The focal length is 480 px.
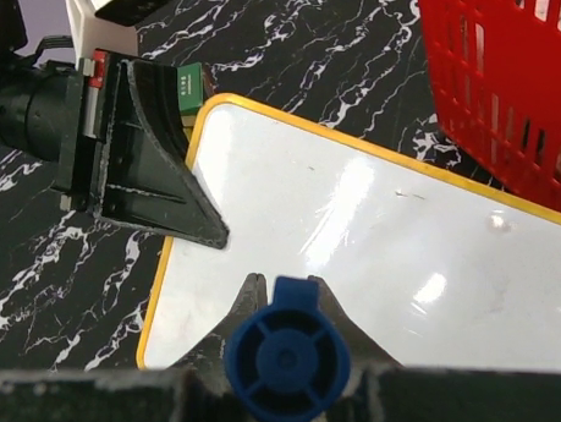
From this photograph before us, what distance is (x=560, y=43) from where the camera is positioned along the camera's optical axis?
0.249 meters

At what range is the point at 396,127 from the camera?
0.481 m

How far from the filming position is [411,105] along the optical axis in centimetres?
49.2

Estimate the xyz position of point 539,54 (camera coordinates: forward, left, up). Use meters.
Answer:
(0.268, -0.147, 0.089)

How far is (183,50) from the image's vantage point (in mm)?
638

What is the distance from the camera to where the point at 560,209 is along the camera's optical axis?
344mm

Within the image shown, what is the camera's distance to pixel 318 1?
625 mm

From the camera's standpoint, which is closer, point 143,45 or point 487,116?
point 487,116

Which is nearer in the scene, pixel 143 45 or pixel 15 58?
pixel 15 58

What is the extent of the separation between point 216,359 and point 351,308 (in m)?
0.208

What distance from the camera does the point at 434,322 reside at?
0.263 m

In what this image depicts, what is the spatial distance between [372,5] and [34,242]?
481mm

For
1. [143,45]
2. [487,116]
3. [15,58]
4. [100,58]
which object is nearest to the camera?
[100,58]

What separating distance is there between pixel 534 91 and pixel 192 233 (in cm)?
22.9

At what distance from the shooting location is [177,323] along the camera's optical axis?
32.0 centimetres

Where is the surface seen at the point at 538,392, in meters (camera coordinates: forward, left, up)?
(0.033, -0.018, -0.013)

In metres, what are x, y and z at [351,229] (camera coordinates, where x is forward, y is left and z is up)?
(0.279, -0.042, -0.011)

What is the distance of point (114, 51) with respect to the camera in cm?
28.1

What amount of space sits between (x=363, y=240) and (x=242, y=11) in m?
0.483

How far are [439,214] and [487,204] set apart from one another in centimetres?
2.5

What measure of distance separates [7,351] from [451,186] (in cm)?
42.6

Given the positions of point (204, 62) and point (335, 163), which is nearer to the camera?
point (335, 163)

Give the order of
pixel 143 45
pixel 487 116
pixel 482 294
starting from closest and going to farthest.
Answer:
1. pixel 482 294
2. pixel 487 116
3. pixel 143 45
